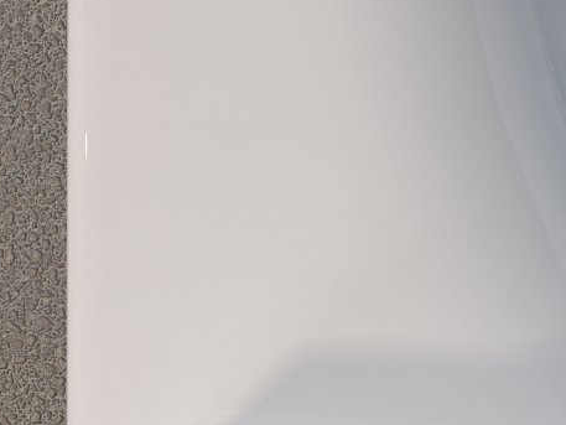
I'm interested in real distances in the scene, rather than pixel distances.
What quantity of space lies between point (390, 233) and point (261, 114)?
0.24 feet

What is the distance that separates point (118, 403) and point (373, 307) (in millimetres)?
113

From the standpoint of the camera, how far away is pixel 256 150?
0.46 m

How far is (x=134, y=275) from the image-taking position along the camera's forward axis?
0.46m

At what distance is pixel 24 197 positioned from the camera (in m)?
0.96

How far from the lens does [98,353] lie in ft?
1.49

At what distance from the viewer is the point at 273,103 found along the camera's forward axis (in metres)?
0.46

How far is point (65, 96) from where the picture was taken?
3.16 ft

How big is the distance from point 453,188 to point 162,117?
0.41ft

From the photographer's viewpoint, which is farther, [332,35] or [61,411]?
[61,411]

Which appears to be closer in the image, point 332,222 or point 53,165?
point 332,222

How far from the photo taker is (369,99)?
457 millimetres

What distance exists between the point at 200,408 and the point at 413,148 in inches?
5.5

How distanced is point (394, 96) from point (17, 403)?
0.61m

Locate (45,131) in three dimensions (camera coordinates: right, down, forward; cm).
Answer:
(-21, -7, 96)

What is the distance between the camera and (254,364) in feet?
1.49

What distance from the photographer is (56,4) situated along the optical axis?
0.96 meters

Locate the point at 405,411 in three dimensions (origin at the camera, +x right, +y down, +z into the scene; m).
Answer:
(0.05, 0.08, 0.45)

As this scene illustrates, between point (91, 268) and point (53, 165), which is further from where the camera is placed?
point (53, 165)

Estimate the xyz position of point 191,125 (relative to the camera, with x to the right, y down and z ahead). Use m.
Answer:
(-0.04, -0.04, 0.46)

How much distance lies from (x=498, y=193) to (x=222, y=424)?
0.50 ft
